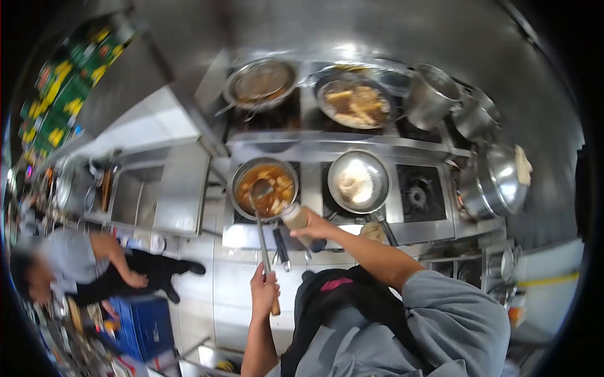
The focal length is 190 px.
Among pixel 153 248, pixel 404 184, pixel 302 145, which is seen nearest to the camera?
pixel 404 184

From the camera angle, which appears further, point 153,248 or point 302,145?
point 153,248

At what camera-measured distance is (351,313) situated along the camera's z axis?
30.6cm

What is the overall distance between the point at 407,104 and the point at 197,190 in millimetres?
1097

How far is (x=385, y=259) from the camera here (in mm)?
414

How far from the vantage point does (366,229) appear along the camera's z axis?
0.782m

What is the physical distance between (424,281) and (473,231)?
3.120 feet

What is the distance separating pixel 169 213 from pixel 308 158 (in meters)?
0.756

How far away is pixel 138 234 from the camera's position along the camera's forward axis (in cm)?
141.5

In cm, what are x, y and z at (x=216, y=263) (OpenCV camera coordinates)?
(-64.5, 57.4, 142.7)

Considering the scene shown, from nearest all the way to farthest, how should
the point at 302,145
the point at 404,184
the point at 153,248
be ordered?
the point at 404,184
the point at 302,145
the point at 153,248

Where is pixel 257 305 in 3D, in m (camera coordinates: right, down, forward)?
(-0.100, 0.294, 0.442)

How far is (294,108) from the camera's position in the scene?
88.0cm

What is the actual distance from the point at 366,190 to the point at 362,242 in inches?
16.90

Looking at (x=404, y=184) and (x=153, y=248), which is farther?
(x=153, y=248)

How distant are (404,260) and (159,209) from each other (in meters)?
1.008

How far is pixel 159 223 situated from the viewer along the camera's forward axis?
784 millimetres

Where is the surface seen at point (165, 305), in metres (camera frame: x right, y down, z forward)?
(-1.117, 0.961, 1.179)

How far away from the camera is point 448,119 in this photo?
0.836 meters

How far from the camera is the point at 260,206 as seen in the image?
31.50 inches

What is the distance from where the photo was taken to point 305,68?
0.827 m

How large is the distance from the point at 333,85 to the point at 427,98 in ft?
1.533
